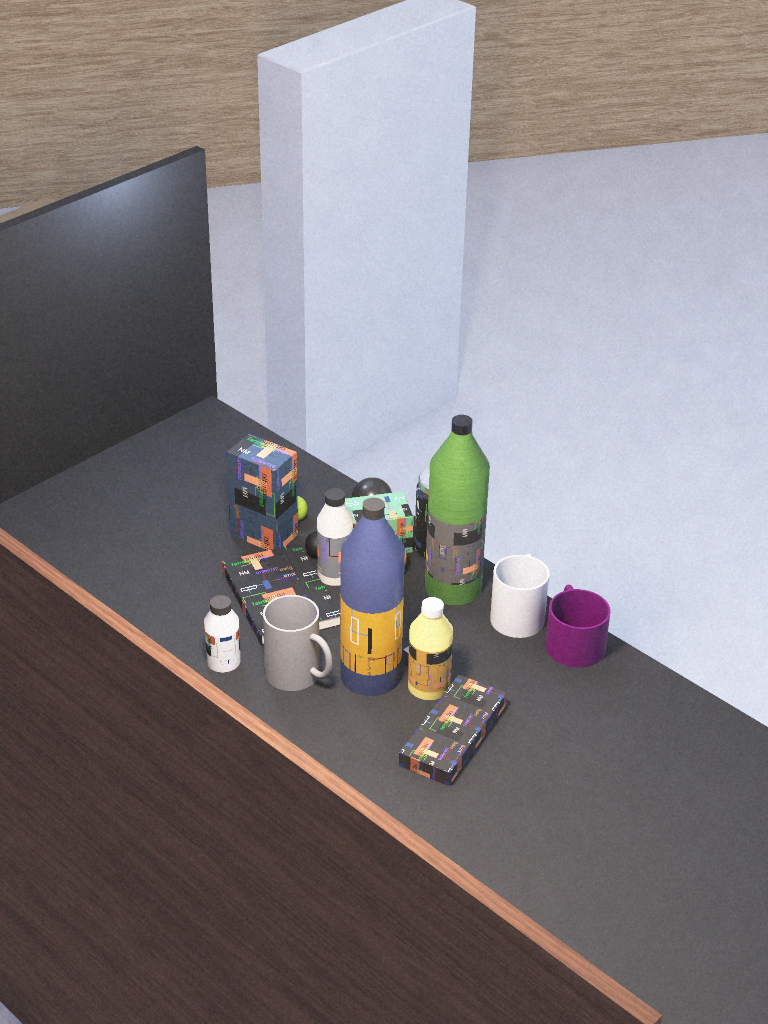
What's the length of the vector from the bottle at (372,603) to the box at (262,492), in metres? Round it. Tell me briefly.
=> It comes to 0.4 m.
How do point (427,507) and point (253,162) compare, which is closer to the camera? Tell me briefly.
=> That would be point (427,507).
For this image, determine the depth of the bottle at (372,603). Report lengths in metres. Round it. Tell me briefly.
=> I'd estimate 2.3 m.
